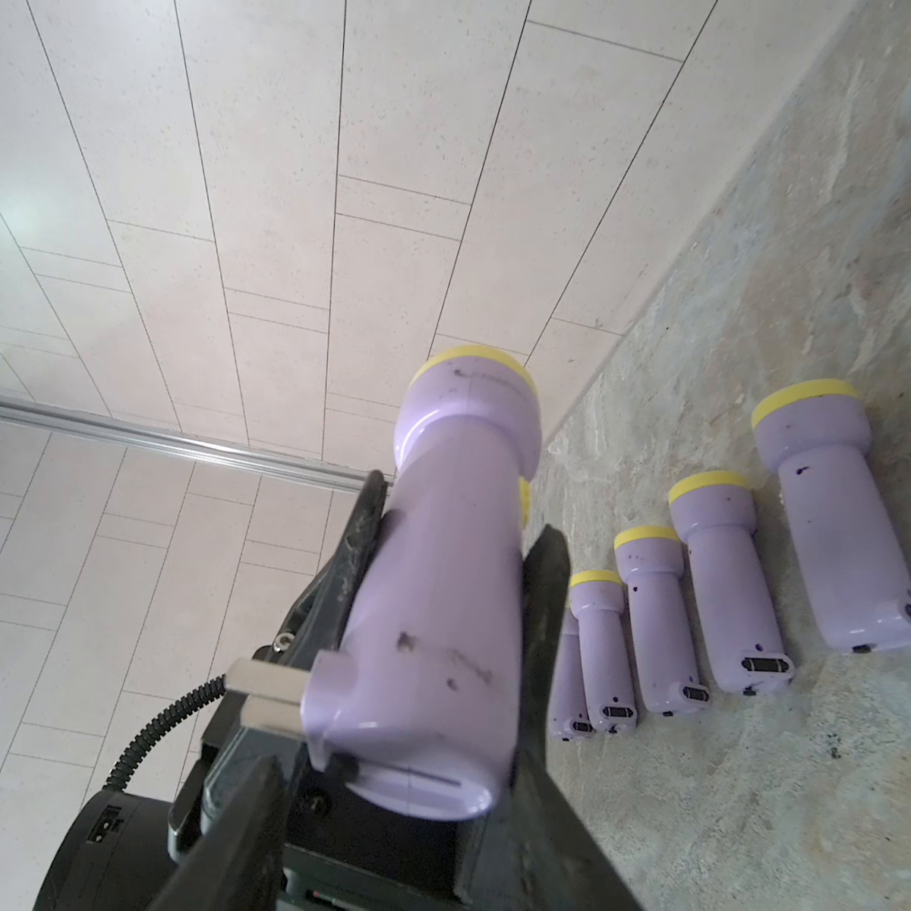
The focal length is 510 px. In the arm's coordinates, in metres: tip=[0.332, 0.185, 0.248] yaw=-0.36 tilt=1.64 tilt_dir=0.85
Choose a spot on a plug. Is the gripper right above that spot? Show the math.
Plug: pixel (269, 694)
Going straight down, the gripper lands at: (436, 784)
Error right in the image ~ -0.004 m
Error up in the image ~ 0.024 m
Image right, in the arm's axes = (cos(yaw), sin(yaw)) = (cos(-0.36), sin(-0.36)) = (0.936, -0.352)
Image up, in the arm's axes = (-sin(yaw), cos(yaw)) = (0.352, 0.936)
Move = error right * image right + error up * image up = -0.004 * (0.936, -0.352) + 0.024 * (0.352, 0.936) = (0.005, 0.024) m
Goal = tip + move = (0.332, 0.185) + (0.005, 0.024) = (0.337, 0.209) m
Length of the move = sqrt(0.005**2 + 0.024**2) = 0.025 m
Lined up (within 0.02 m)? 0.025 >= 0.02, so no
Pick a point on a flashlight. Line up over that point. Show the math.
Flashlight: pixel (438, 591)
Going straight down, the gripper lands at: (436, 784)
Error right in the image ~ 0.027 m
Error up in the image ~ 0.022 m
Image right, in the arm's axes = (cos(yaw), sin(yaw)) = (cos(-0.36), sin(-0.36)) = (0.936, -0.352)
Image up, in the arm's axes = (-sin(yaw), cos(yaw)) = (0.352, 0.936)
Move = error right * image right + error up * image up = 0.027 * (0.936, -0.352) + 0.022 * (0.352, 0.936) = (0.033, 0.011) m
Goal = tip + move = (0.332, 0.185) + (0.033, 0.011) = (0.365, 0.196) m
Length of the move = sqrt(0.033**2 + 0.011**2) = 0.035 m
Lined up to begin with (within 0.02 m)? 0.035 >= 0.02, so no
